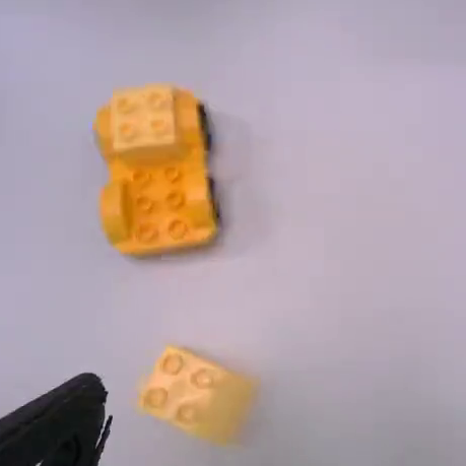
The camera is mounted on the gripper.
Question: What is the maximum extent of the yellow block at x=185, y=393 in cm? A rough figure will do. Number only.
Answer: 5

